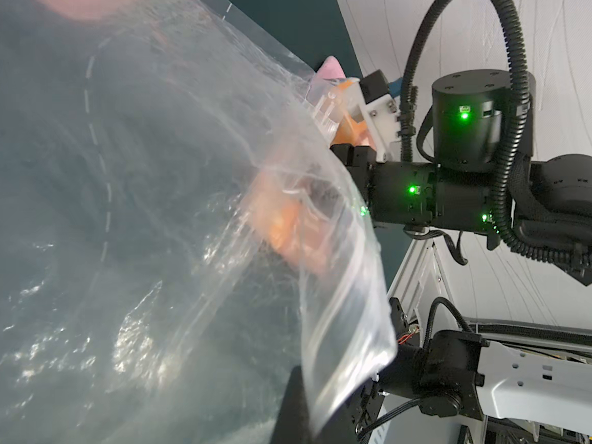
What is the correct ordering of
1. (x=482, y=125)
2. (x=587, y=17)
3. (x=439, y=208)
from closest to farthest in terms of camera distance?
(x=482, y=125) < (x=439, y=208) < (x=587, y=17)

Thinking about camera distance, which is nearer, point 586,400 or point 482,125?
point 482,125

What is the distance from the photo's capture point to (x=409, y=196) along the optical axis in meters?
0.28

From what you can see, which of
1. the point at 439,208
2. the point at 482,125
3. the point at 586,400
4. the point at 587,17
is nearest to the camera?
the point at 482,125

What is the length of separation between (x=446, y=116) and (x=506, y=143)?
44mm

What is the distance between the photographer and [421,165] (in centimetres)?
28.6

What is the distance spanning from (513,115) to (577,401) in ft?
0.97

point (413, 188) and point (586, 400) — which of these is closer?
point (413, 188)

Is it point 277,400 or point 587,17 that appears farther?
point 587,17

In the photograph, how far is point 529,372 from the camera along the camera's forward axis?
38.0 centimetres

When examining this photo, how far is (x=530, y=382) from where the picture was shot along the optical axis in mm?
373

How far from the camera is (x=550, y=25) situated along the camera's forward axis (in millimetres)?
437

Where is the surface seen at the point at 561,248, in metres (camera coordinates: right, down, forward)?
(0.187, 0.017, 0.236)

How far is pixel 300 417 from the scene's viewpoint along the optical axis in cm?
7.7

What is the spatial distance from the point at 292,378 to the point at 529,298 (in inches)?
30.47

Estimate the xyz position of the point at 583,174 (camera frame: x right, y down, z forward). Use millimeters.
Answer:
(207, -33, 237)

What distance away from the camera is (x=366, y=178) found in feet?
0.97

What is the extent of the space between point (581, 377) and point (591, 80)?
14.32 inches

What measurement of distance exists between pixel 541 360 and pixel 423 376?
0.434 ft

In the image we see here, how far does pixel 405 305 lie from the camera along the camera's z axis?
1.973ft

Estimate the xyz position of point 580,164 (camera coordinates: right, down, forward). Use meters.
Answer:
(0.212, -0.041, 0.244)

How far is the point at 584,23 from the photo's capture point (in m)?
0.42

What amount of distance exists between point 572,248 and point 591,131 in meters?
0.37
